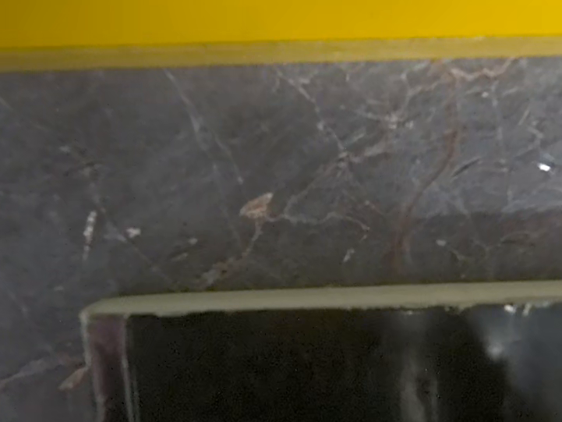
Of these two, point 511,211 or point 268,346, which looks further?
point 511,211

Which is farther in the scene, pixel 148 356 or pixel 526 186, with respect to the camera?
pixel 526 186

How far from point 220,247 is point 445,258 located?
4.6 cm

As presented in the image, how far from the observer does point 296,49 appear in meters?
0.100

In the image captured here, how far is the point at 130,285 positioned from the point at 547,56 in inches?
3.65

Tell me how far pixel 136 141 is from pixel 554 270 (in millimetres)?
89

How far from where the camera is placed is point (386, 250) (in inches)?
4.13

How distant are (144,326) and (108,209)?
0.081ft

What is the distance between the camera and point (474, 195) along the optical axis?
0.106 m

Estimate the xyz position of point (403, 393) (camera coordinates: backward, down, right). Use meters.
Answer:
(-0.087, 0.030, 0.022)

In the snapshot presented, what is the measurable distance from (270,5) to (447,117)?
0.039 metres

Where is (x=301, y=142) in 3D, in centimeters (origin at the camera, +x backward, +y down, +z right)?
(-10.3, -1.2, 0.4)

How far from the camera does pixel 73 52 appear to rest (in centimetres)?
9.7

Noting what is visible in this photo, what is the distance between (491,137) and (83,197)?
8.0 centimetres

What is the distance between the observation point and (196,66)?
0.100 metres

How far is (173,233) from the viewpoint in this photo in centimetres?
10.1

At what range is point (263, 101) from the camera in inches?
4.00

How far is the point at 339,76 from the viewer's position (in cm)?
10.3

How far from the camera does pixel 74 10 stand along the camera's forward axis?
93mm

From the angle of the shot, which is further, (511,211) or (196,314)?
(511,211)

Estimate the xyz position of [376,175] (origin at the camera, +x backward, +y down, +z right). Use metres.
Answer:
(-0.104, -0.006, 0.019)
